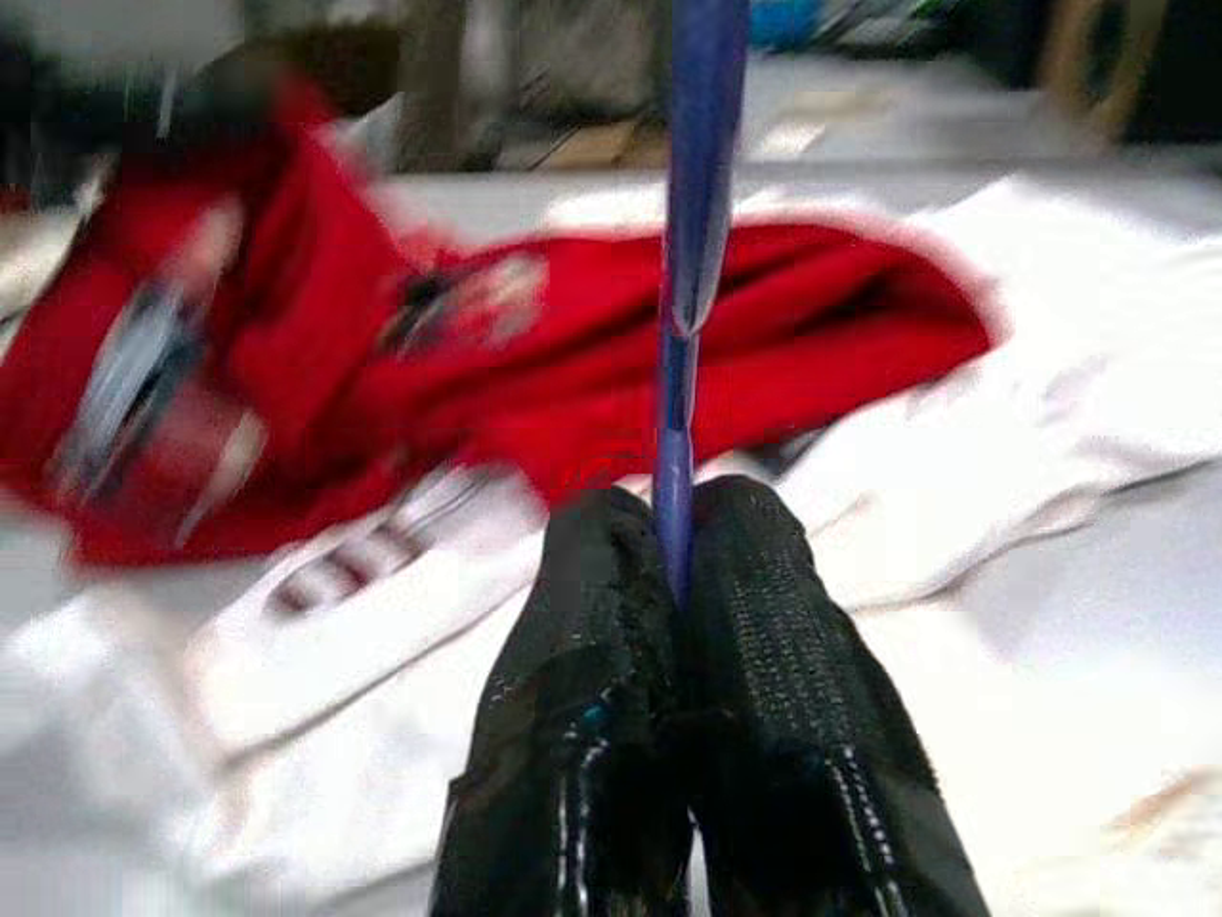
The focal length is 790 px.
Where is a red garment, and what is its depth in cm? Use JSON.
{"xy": [833, 319], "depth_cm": 32.9}
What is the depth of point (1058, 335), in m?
0.363
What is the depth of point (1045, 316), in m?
0.396
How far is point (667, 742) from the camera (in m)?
0.062
